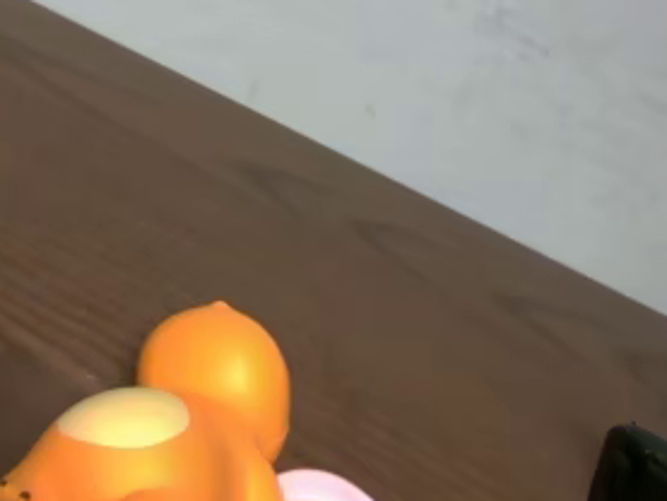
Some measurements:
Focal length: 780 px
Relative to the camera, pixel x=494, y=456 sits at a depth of 0.42m.
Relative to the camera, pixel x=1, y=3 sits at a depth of 0.57m.
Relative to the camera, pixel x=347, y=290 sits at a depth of 0.48m.
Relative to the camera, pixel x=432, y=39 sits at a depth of 0.58m.
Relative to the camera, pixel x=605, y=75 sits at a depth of 0.59m.
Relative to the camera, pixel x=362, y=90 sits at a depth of 0.61m.
